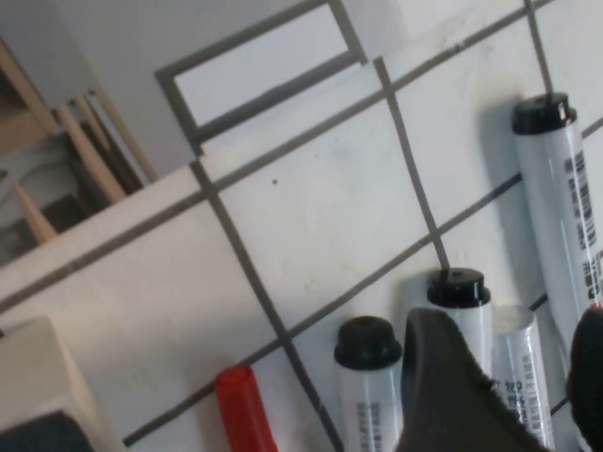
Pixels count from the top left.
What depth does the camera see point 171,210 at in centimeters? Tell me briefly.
10.5 centimetres or so.
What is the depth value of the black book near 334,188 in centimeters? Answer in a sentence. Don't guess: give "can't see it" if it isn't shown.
can't see it
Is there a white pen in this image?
yep
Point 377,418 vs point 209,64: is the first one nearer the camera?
nope
